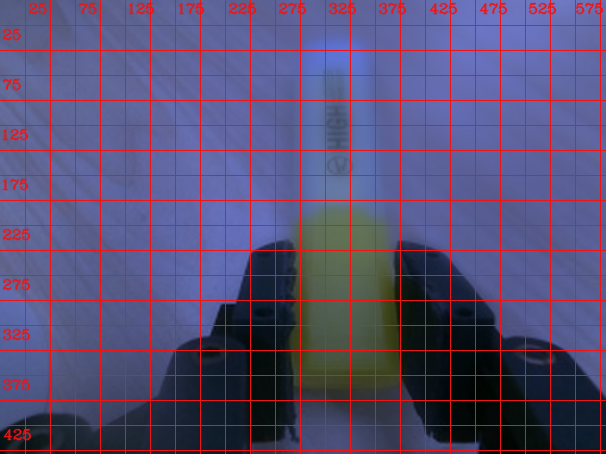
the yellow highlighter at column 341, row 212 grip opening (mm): 22
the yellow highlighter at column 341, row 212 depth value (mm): 109
